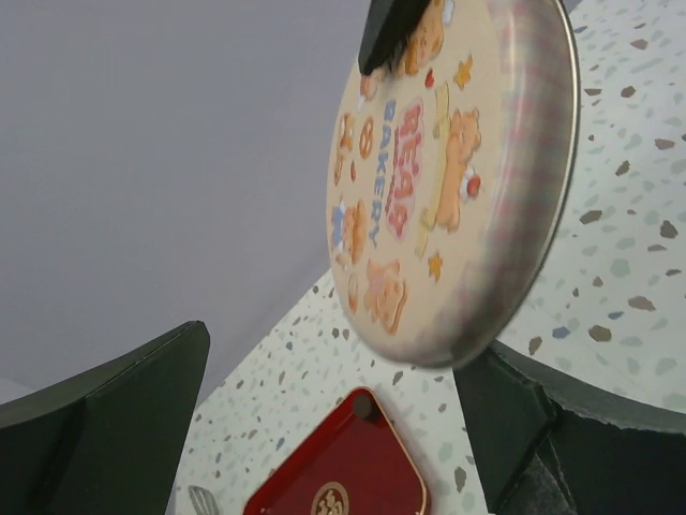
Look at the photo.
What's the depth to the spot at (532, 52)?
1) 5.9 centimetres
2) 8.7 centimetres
2
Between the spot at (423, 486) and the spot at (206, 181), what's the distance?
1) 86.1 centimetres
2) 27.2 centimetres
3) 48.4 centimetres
3
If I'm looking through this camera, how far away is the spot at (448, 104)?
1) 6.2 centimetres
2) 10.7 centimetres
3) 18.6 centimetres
2
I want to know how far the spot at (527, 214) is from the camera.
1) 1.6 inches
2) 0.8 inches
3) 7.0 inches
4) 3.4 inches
4
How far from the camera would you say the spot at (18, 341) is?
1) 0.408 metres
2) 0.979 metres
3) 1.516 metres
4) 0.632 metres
4
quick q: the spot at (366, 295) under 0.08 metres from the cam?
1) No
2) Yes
1
